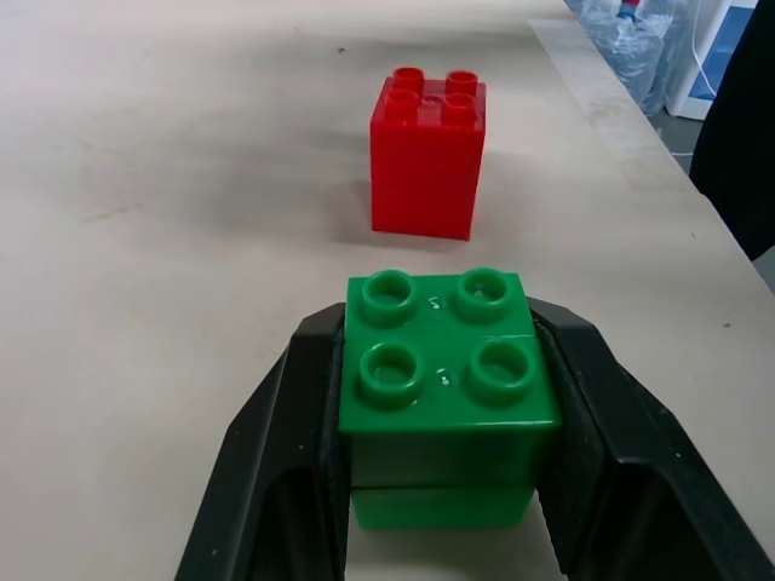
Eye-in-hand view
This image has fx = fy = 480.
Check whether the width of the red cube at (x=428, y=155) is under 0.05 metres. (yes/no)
Yes
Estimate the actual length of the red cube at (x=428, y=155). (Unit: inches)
1.9 inches
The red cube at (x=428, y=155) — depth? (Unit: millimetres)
132 millimetres
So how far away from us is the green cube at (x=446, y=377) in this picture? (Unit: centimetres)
7.2 centimetres
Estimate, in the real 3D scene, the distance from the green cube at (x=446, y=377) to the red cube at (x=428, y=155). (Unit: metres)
0.079 metres
